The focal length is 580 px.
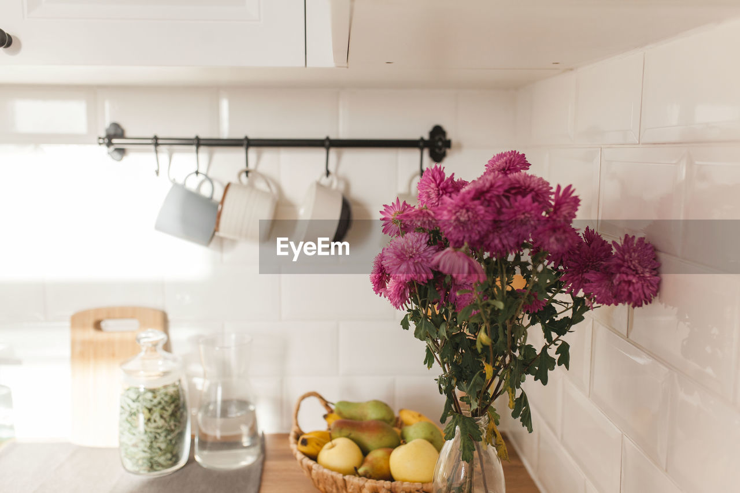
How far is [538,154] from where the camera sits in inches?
40.5

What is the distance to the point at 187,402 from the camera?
1148 millimetres

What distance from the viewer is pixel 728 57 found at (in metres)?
0.50

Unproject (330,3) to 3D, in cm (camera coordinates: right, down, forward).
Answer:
(-3, -20, 47)

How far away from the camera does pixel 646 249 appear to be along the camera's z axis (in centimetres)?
60

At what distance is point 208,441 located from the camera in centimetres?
108

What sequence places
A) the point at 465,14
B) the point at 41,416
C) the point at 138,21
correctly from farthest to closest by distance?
the point at 41,416
the point at 138,21
the point at 465,14

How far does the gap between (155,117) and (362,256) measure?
486mm

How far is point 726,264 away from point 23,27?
0.90 meters

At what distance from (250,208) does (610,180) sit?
24.8 inches

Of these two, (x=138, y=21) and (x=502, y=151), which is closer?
(x=138, y=21)

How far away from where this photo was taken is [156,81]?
1021mm

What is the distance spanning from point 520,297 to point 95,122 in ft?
2.99

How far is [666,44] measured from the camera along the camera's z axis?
59 cm

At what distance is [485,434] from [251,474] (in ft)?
1.78

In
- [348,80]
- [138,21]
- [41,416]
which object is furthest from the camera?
[41,416]

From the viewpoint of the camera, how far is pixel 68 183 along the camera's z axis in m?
1.13

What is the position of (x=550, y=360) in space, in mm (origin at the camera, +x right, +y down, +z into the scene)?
(196, 124, 631)

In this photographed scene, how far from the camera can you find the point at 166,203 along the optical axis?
1.08m

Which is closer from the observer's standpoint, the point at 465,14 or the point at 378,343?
the point at 465,14

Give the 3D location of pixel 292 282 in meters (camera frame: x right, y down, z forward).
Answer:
(-0.16, 0.07, 1.18)

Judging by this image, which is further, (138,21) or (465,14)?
(138,21)

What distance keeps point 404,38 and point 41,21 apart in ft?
1.74
